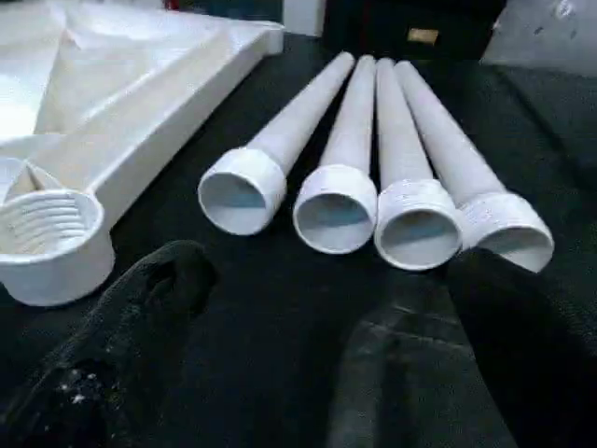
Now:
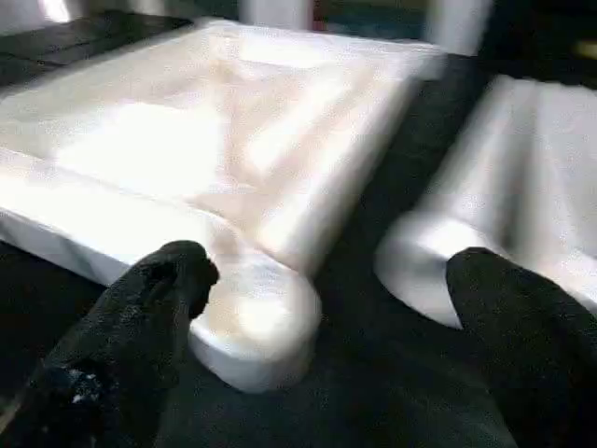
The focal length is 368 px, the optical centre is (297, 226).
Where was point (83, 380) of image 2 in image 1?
on the gripper
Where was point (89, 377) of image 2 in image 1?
on the gripper
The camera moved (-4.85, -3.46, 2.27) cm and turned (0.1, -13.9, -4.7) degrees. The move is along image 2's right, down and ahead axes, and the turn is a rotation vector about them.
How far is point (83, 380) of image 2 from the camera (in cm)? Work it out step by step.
In image 1: it moves with the camera, so can't triangulate
Estimated depth ≈ 5.7 cm
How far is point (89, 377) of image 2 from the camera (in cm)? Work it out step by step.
In image 1: it moves with the camera, so can't triangulate
Estimated depth ≈ 5.8 cm
